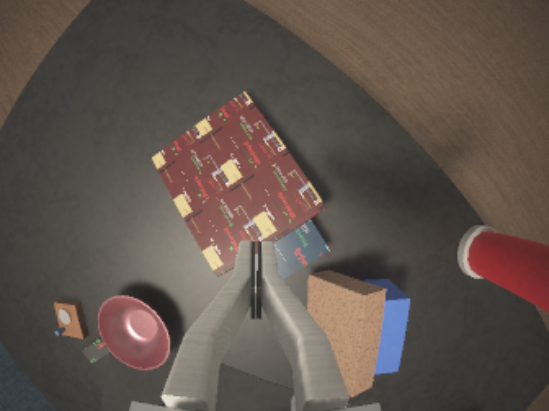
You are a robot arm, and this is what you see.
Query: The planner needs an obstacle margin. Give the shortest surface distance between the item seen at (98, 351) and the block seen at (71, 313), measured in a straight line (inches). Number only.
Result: 0.6
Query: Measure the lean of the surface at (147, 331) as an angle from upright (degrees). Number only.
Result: 89
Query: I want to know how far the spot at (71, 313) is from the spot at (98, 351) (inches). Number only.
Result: 3.6
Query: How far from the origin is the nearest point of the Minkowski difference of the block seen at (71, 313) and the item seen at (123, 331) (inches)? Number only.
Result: 3.1
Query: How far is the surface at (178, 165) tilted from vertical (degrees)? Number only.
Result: 81
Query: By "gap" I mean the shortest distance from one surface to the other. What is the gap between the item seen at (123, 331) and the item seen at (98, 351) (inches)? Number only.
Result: 1.3
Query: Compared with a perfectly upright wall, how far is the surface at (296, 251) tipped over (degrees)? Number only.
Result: 90
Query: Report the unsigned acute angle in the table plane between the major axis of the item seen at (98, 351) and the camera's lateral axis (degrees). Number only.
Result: 38
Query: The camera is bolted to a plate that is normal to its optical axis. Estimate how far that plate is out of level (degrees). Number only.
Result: 3
